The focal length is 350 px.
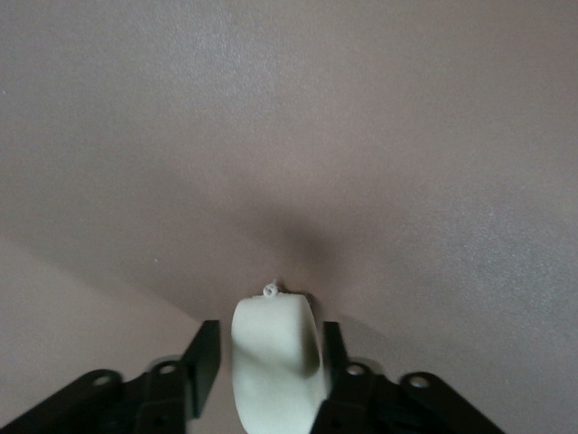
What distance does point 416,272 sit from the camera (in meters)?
0.161

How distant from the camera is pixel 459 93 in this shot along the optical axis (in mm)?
145

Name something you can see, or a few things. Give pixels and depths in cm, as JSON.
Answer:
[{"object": "pale bun", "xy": [274, 361], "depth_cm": 14.6}]

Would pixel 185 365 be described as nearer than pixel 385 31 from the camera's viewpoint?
Yes

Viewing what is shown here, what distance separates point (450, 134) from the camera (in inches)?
5.84

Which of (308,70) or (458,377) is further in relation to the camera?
(458,377)

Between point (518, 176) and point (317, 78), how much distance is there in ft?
0.315

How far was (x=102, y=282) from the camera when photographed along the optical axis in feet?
0.586

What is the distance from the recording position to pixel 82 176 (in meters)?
0.168

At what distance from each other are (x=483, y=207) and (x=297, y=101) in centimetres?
9.4

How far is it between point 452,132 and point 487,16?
46 mm

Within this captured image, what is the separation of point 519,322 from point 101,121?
0.216 m

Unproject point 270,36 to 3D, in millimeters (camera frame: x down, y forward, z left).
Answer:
(-78, 147, 9)

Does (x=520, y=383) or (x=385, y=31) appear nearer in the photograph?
(x=385, y=31)

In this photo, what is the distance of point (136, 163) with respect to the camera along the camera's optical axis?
0.538 ft

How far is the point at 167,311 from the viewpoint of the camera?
178mm

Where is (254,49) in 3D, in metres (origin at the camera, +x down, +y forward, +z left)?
(-0.073, 0.149, 0.016)

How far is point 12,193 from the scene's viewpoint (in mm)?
173
